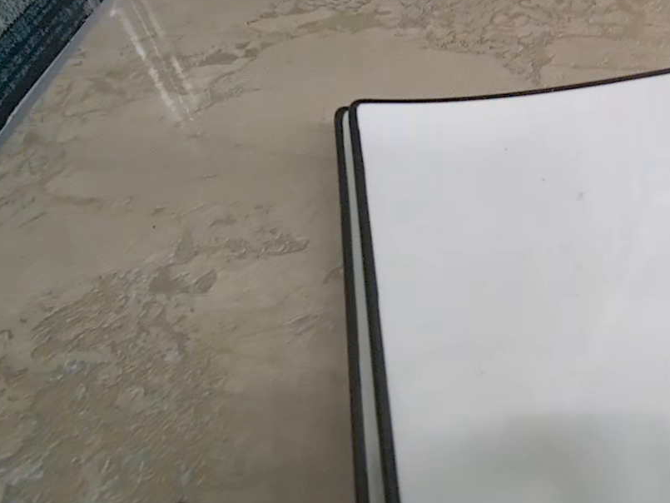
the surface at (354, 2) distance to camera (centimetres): 32.8
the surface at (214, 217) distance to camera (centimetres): 25.0
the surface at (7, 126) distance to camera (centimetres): 33.0
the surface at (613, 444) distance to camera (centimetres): 12.2
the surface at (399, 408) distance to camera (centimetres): 13.9
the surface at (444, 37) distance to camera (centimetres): 29.3
